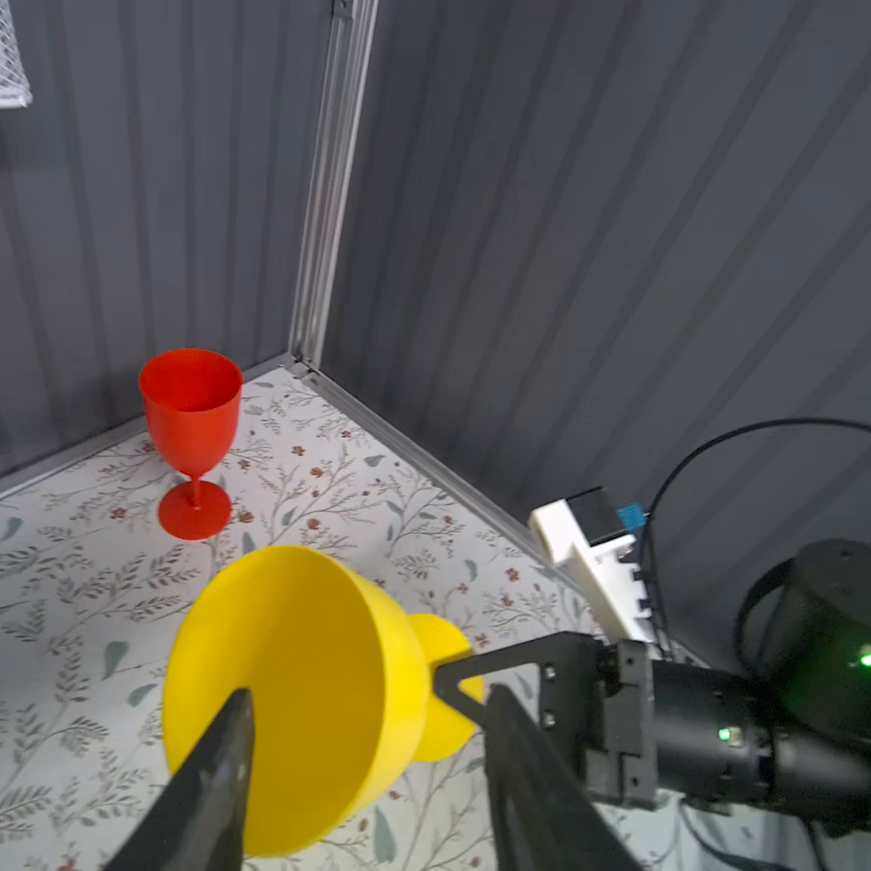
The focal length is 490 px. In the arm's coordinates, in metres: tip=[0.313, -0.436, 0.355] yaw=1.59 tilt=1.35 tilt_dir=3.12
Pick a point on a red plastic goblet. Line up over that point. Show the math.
Red plastic goblet: at (190, 382)
Spot straight below the gripper: (315, 826)
Error right in the image ≈ -0.126 m
Error up in the image ≈ 0.343 m
Image right, in the arm's axes = (cos(yaw), sin(yaw)) = (cos(1.59), sin(1.59)) = (-0.019, 1.000)
Image up, in the arm's axes = (-sin(yaw), cos(yaw)) = (-1.000, -0.019)
Move = error right · image right + error up · image up = -0.126 · (-0.019, 1.000) + 0.343 · (-1.000, -0.019) = (-0.341, -0.133) m
New position = tip + move = (0.313, -0.436) + (-0.341, -0.133) = (-0.028, -0.569) m
Length of the move = √((-0.341)² + (-0.133)²) = 0.366 m
Lined up before moving (within 0.02 m)? 0.366 ≥ 0.02, so no
